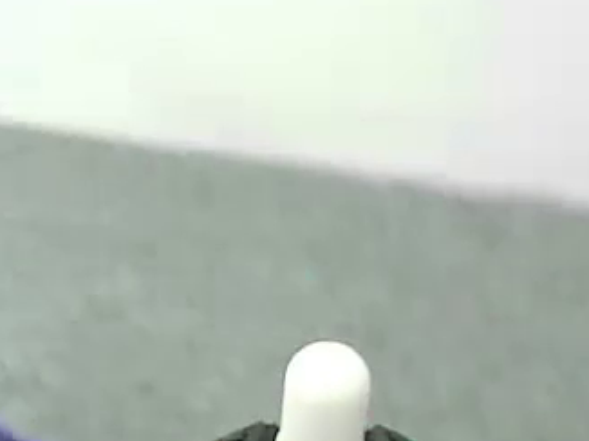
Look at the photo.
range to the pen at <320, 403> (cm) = 11.4
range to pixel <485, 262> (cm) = 46.6
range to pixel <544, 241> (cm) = 48.0
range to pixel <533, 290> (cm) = 44.8
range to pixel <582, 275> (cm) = 45.6
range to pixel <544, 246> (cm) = 47.7
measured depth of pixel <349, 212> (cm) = 50.5
